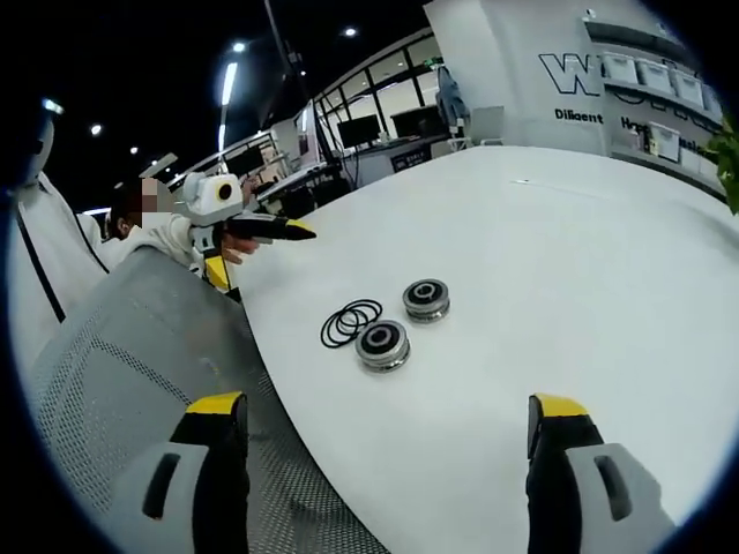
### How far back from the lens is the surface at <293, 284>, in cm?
roughly 34.0 centimeters

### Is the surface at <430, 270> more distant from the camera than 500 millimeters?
nope

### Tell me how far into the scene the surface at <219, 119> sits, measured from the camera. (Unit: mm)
roughly 2974 millimeters

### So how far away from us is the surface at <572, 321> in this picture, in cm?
roughly 15.7 centimeters

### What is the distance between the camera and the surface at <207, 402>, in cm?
roughly 7.8 centimeters

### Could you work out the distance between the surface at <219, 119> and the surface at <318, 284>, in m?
roughly 4.972 meters

